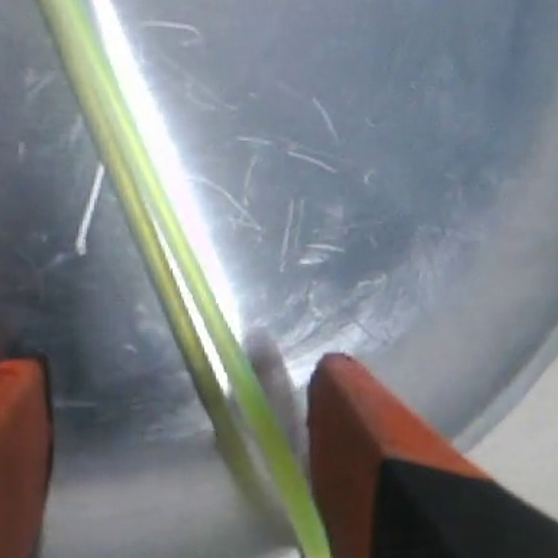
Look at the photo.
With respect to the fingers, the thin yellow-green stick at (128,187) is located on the left.
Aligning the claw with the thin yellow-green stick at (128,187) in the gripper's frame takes 1.1 centimetres left and 2.9 centimetres up.
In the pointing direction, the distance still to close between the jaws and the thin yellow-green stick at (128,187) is 2.6 centimetres.
